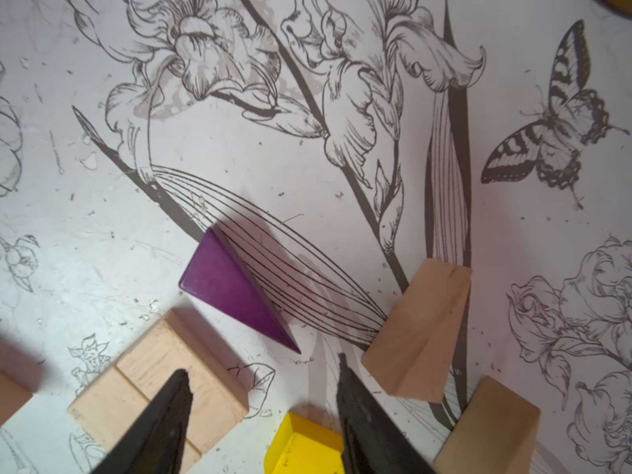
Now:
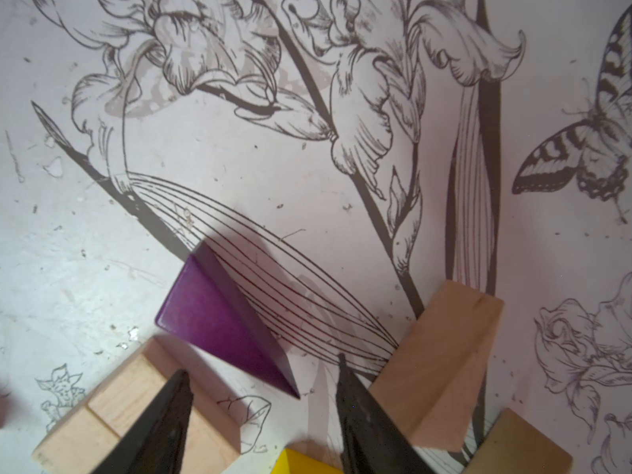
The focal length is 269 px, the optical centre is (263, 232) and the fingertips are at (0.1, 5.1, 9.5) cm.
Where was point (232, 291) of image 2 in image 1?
[242, 265]
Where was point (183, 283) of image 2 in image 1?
[202, 252]
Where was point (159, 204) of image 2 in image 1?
[178, 193]
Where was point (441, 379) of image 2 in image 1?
[421, 338]
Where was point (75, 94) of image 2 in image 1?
[109, 100]
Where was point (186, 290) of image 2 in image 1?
[204, 258]
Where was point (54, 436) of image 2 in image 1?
[86, 394]
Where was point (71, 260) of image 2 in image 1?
[101, 241]
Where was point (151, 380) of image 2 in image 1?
[171, 343]
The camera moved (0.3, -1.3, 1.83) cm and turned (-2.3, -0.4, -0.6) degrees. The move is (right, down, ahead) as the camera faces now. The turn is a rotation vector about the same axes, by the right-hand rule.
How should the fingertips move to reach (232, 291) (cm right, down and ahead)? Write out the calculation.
Same point in image 1: (242, 265)
Lens distortion: small
Corrected for the turn = (242, 265) rotated by (2.3, 0.4, 0.6) degrees = (244, 254)
Disparity in y = 254 − 291 = -37 px
Pixels from centre = 254 − 232 = 22 px
Depth = (focal length × move down − pixels from centre × move ahead) ÷ disparity = (269 × (-1.3) − 22 × 1.83) ÷ (-37) = (-349.7 − 40.26) ÷ (-37) = -389.96 ÷ (-37) = 10.5 cm
Right of the camera = (x − centre x) × depth ÷ focal length = (232 − 263) × 10.5 ÷ 269 = -1.2 cm
Down from the camera = (y − centre y) × depth ÷ focal length = (291 − 232) × 10.5 ÷ 269 = 2.3 cm
Offset = (right, down, depth) − fingertips = (-1.2, 2.3, 10.5) − (0.1, 5.1, 9.5) = (-1.3, -2.8, 1.0) cm
If I closed now, would that point be between the fingertips? no
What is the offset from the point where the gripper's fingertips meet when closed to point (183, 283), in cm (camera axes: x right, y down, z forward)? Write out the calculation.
Same point in image 1: (202, 252)
Lens distortion: small
Corrected for the turn = (202, 252) rotated by (2.3, 0.4, 0.6) degrees = (204, 241)
Disparity in y = 241 − 283 = -42 px
Pixels from centre = 241 − 232 = 9 px
Depth = (focal length × move down − pixels from centre × move ahead) ÷ disparity = (269 × (-1.3) − 9 × 1.83) ÷ (-42) = (-349.7 − 16.47) ÷ (-42) = -366.17 ÷ (-42) = 8.7 cm
Right of the camera ≈ -2.6 cm
Down from the camera ≈ 1.5 cm
Offset = (right, down, depth) − fingertips = (-2.6, 1.5, 8.7) − (0.1, 5.1, 9.5) = (-2.7, -3.6, -0.8) cm
If I closed now, would that point be between the fingertips? no
